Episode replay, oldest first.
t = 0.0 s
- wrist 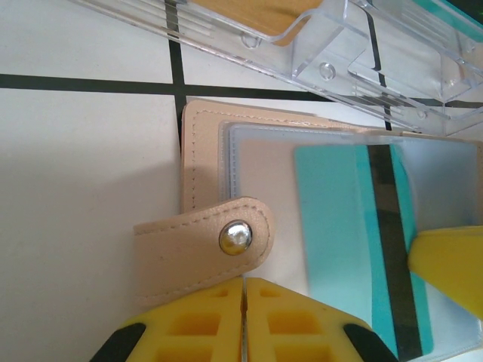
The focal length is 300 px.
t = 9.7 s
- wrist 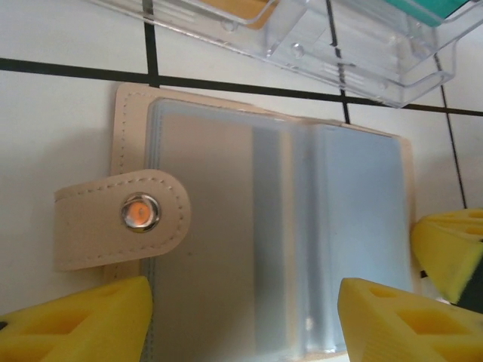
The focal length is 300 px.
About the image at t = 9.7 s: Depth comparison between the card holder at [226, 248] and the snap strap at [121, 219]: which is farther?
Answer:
card holder
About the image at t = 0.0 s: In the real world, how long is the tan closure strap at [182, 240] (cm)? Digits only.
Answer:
3.8
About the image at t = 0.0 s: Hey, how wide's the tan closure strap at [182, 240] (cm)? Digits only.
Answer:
2.1
